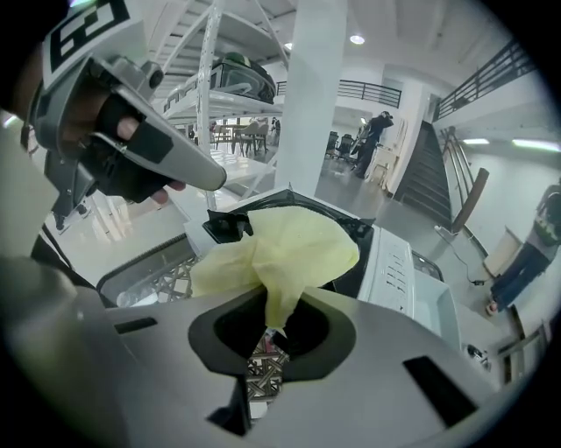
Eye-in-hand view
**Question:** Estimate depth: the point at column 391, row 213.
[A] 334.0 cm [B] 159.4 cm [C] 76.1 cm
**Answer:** B

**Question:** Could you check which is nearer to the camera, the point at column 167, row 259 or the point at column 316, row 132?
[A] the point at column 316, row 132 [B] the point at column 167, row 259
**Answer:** B

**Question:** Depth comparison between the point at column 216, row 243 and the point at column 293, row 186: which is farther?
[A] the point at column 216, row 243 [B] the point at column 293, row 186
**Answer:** B

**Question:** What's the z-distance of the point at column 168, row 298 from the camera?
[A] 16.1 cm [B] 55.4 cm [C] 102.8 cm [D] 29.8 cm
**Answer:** A

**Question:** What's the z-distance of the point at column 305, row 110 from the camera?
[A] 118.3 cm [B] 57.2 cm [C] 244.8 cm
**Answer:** B

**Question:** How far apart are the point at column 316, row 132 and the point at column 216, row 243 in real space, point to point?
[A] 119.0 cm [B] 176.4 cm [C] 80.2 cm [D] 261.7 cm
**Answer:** C

